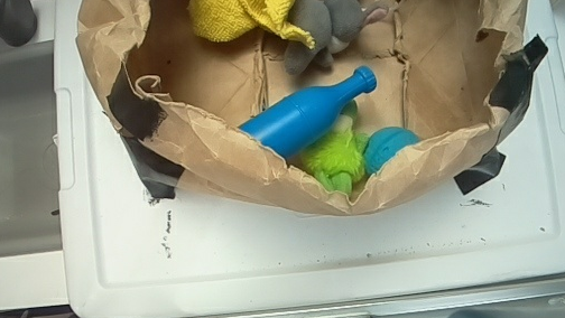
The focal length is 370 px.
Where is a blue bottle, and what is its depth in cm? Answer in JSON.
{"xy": [294, 123], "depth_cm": 22.2}
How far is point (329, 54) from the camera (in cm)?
26.9
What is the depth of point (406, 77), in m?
0.27
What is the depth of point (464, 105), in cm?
28.1
